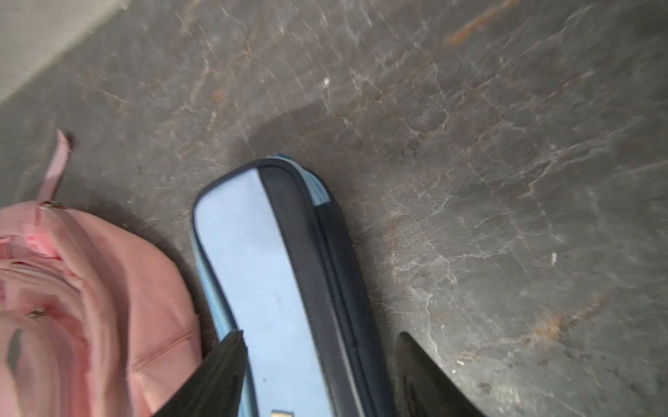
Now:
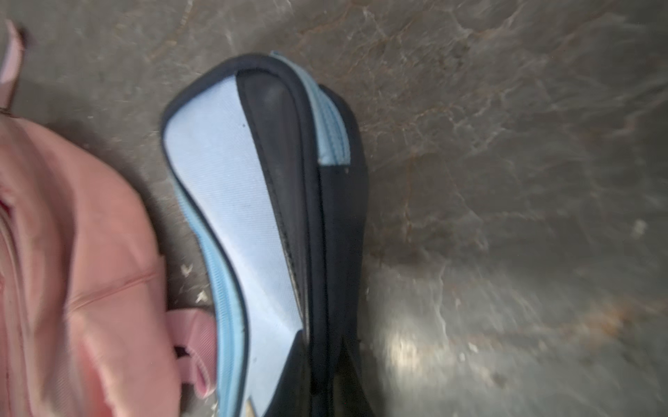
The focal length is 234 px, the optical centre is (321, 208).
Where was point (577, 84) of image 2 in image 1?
[493, 164]
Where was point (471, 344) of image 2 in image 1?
[458, 360]
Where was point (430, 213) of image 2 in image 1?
[411, 259]
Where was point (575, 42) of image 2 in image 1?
[486, 138]
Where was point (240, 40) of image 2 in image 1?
[254, 140]
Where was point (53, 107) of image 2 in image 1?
[95, 195]
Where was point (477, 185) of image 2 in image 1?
[441, 236]
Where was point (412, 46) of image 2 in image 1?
[381, 143]
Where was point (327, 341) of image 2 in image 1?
moved
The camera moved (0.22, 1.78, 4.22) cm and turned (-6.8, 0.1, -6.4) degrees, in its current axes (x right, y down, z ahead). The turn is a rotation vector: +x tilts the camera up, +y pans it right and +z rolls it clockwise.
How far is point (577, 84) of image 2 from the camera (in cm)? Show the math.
Same point in image 1: (493, 164)
Lens distortion: small, but non-square pixels can throw off triangulation
Depth: about 9.4 cm
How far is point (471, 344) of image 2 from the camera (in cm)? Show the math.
Same point in image 1: (458, 360)
Lens distortion: small, but non-square pixels can throw off triangulation
Depth: about 11.8 cm
